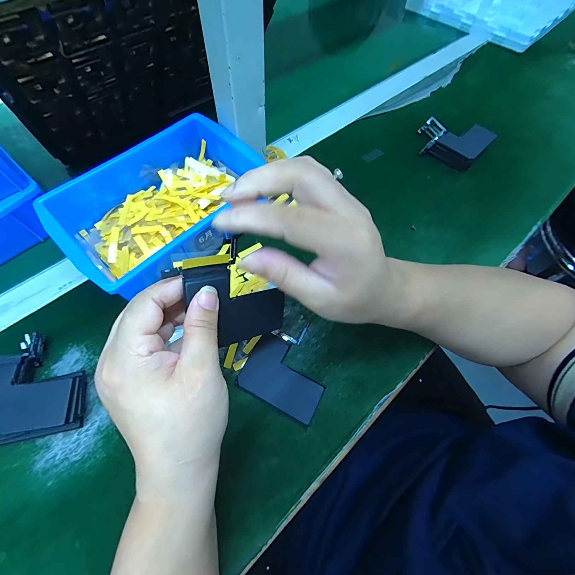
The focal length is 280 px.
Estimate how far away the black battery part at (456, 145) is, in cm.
40.4
